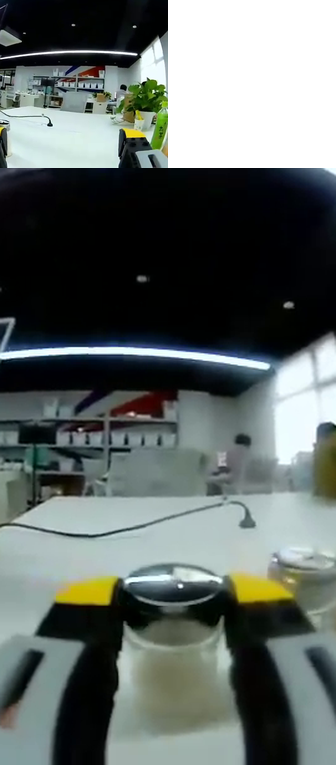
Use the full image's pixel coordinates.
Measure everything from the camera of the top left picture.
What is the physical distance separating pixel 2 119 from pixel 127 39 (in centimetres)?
356.5

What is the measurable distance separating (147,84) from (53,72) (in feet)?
16.939

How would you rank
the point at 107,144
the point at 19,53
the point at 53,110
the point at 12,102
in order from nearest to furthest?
the point at 107,144 → the point at 53,110 → the point at 12,102 → the point at 19,53

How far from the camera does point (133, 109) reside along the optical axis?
0.662 m

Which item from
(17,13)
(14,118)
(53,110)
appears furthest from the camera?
(17,13)

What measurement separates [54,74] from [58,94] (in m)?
1.095

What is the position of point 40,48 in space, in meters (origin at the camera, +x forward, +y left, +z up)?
(3.689, 1.687, 1.440)

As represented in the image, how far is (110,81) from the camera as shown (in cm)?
528.2

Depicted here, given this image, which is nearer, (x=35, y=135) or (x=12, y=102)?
(x=35, y=135)

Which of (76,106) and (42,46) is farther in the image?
(42,46)

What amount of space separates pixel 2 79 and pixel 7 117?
18.191ft

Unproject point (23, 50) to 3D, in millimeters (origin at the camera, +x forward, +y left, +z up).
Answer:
(3686, 2550, 1467)

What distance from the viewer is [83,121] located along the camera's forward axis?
32.21 inches

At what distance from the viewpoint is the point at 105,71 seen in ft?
17.712

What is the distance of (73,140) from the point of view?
0.442 m

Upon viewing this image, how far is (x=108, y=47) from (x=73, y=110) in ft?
9.472

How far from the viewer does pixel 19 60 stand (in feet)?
15.441

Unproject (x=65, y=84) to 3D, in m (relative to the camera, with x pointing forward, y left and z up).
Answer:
(5.308, 0.978, -0.013)

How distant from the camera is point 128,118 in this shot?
2.753 ft

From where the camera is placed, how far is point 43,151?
30.3 centimetres

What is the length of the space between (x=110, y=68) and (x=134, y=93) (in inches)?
193.91

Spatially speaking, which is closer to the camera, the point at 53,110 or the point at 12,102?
the point at 53,110

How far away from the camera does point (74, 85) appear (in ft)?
17.311
